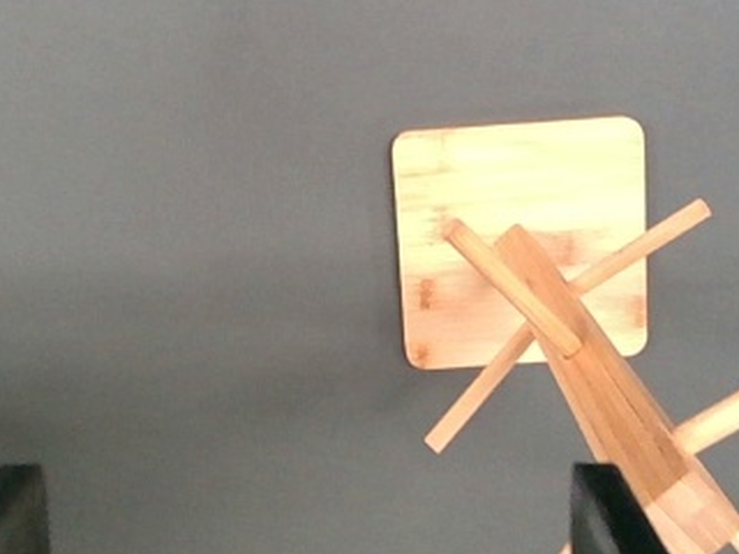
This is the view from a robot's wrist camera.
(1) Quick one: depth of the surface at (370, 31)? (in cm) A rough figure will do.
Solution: Roughly 56 centimetres.
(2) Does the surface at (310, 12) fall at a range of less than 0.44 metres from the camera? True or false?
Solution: False.
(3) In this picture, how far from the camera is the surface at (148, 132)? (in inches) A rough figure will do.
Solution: Roughly 23 inches.
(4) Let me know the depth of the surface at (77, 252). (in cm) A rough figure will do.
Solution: Roughly 60 centimetres.
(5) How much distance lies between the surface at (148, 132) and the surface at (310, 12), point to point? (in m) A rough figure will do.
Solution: Roughly 0.13 metres.
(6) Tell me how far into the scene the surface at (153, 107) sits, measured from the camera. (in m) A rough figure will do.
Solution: Roughly 0.57 metres.
